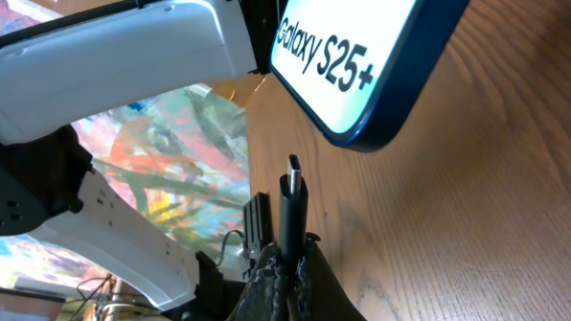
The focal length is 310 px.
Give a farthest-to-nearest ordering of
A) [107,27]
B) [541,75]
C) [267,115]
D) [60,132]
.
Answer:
[267,115] → [541,75] → [60,132] → [107,27]

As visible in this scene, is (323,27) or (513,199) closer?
(323,27)

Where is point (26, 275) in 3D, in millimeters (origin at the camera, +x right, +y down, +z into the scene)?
(-1091, 484, 1296)

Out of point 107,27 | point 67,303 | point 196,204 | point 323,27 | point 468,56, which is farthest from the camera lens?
point 67,303

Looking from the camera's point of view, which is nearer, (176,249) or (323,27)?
(323,27)

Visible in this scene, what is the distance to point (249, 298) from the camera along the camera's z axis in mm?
64

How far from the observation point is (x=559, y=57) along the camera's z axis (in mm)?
276

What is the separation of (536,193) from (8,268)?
1713mm

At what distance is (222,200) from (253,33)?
3.540 feet

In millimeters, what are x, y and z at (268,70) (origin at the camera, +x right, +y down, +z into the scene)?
(-11, -61, 208)

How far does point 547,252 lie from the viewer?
0.241 metres

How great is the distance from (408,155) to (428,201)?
0.209ft

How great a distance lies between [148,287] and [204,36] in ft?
0.944

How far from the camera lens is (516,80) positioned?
0.984 feet

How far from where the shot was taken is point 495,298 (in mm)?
258

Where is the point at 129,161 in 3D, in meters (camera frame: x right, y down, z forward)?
(-0.513, 0.003, 1.018)

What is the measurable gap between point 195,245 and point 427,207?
1.297 m

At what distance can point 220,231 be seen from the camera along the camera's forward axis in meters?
1.378

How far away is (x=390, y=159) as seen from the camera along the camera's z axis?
1.295ft

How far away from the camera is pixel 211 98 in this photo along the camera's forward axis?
0.867 m

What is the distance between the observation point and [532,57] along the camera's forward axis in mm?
295

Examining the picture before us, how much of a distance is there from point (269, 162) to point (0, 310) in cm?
155.3

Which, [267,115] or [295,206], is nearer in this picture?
[295,206]
